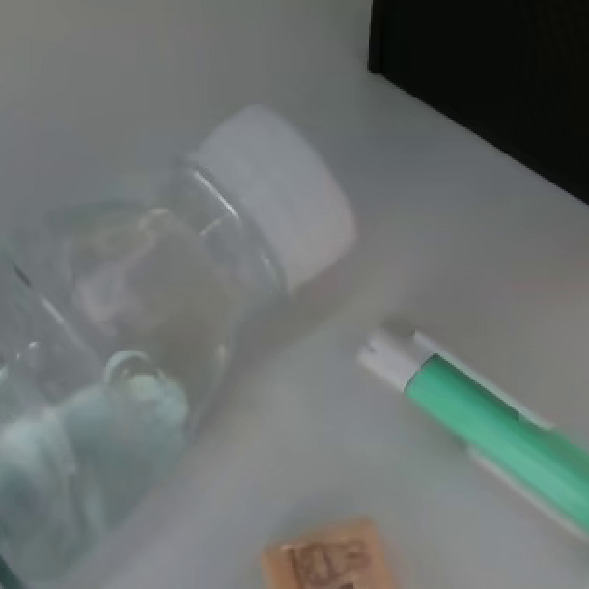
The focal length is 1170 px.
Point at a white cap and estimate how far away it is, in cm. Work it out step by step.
Pixel: (263, 167)
Endpoints: (227, 123), (334, 262)
Apparent span = sqrt((334 - 227)^2 + (262 - 123)^2) = 175 px
True span: about 3.3 cm
Depth = focal length * true span / apparent span = 1170 * 3.3 / 175 = 22.1 cm
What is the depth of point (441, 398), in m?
0.224
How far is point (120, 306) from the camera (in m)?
0.208
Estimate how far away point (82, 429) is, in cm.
20.4
